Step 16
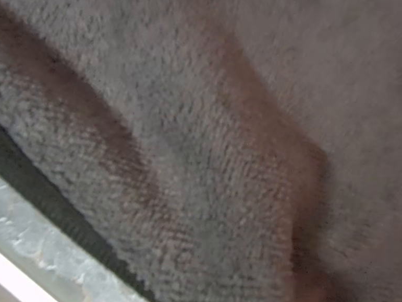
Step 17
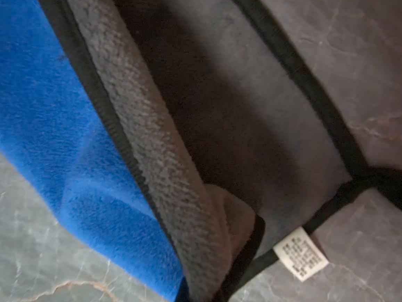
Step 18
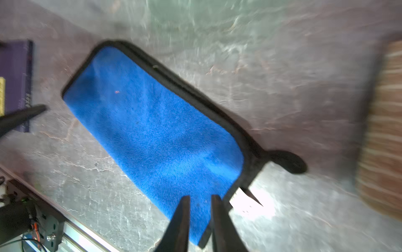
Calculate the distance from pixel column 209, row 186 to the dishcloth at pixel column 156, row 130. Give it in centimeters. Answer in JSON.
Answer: {"value_cm": 10}
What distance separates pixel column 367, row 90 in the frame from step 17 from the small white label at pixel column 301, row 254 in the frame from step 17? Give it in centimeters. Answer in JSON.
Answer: {"value_cm": 10}
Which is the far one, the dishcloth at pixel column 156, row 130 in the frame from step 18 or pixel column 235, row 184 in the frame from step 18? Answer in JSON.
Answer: {"value": "dishcloth at pixel column 156, row 130 in the frame from step 18"}
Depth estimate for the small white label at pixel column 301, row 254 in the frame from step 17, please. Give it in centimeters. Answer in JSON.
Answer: {"value_cm": 15}
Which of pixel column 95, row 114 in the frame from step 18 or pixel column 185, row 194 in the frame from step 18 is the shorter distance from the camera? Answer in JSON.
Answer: {"value": "pixel column 185, row 194 in the frame from step 18"}
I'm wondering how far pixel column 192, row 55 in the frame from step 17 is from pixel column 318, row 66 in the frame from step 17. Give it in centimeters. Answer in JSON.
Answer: {"value_cm": 7}
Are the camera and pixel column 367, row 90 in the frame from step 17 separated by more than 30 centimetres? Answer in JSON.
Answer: {"value": false}
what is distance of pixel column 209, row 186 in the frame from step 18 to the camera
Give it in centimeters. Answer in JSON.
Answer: {"value_cm": 17}
